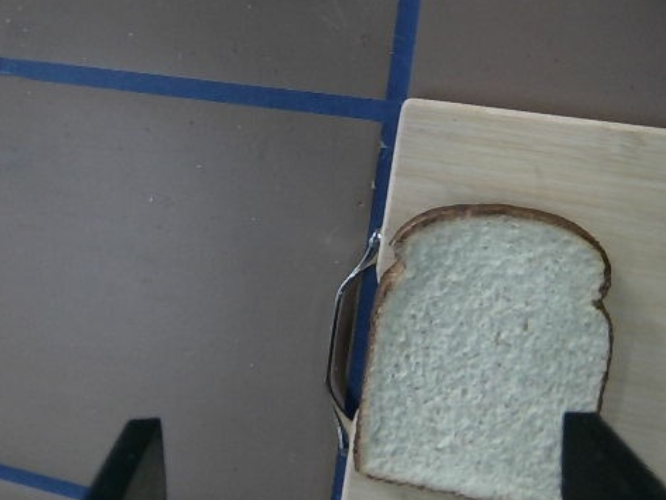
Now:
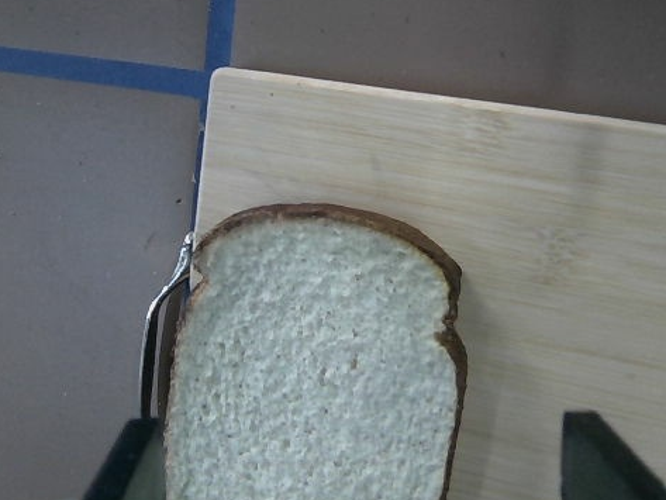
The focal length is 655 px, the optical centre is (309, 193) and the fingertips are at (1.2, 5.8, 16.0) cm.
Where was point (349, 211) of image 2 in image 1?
[523, 209]
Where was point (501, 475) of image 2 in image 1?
[632, 410]
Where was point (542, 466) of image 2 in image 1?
[664, 402]
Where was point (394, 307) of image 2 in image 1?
[559, 282]
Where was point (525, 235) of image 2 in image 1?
[656, 225]
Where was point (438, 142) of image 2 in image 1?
[589, 156]
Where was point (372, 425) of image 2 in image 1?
[537, 374]
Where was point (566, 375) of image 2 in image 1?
out of view
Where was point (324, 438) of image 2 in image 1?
[497, 386]
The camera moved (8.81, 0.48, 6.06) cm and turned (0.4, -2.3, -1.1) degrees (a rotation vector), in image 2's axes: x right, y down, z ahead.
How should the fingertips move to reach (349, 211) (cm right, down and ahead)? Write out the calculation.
Match in image 1: (523, 209)
Lens distortion: small
Without the rotation = (523, 209) rotated by (-0.4, 2.3, 1.1) degrees = (552, 218)
Shift in x = 552 − 349 = 203 px
Pixels from centre = 552 − 309 = 243 px
Depth = (focal length × move right − pixels from centre × move ahead) / shift = (655 × 8.81 − 243 × 6.06) / 203 = (5770.55 − 1472.58) / 203 = 4297.97 / 203 = 21.2 cm
Right of the camera = (x − centre x) × depth / focal length = (349 − 309) × 21.2 / 655 = 1.3 cm
Down from the camera = (y − centre y) × depth / focal length = (211 − 193) × 21.2 / 655 = 0.6 cm
From the fingertips = (right, down, depth) − fingertips = (1.3, 0.6, 21.2) − (1.2, 5.8, 16.0) = (0.1, -5.2, 5.2) cm
Between the fingers? no
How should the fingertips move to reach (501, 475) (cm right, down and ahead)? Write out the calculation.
Match in image 1: (632, 410)
Lens distortion: small
Without the rotation = (632, 410) rotated by (-0.4, 2.3, 1.1) degrees = (662, 426)
Shift in x = 662 − 501 = 161 px
Pixels from centre = 662 − 309 = 353 px
Depth = (focal length × move right − pixels from centre × move ahead) / shift = (655 × 8.81 − 353 × 6.06) / 161 = (5770.55 − 2139.18) / 161 = 3631.37 / 161 = 22.6 cm
Right of the camera = (x − centre x) × depth / focal length = (501 − 309) × 22.6 / 655 = 6.6 cm
Down from the camera = (y − centre y) × depth / focal length = (475 − 193) × 22.6 / 655 = 9.7 cm
From the fingertips = (right, down, depth) − fingertips = (6.6, 9.7, 22.6) − (1.2, 5.8, 16.0) = (5.4, 3.9, 6.6) cm
Between the fingers? no
